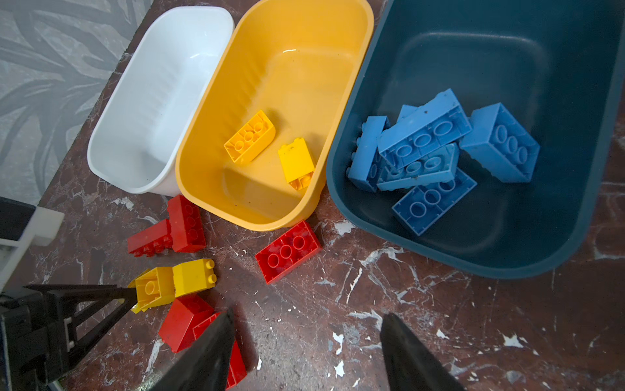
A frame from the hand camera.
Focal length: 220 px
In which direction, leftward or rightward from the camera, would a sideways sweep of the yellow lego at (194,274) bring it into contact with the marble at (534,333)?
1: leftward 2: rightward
2
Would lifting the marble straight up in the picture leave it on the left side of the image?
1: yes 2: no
2
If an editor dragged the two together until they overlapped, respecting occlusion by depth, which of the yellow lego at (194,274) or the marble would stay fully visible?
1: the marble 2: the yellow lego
1
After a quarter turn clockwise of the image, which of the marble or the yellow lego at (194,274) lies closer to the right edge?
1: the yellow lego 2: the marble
1
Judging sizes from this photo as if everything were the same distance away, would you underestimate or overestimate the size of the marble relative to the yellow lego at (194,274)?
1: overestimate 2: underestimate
1
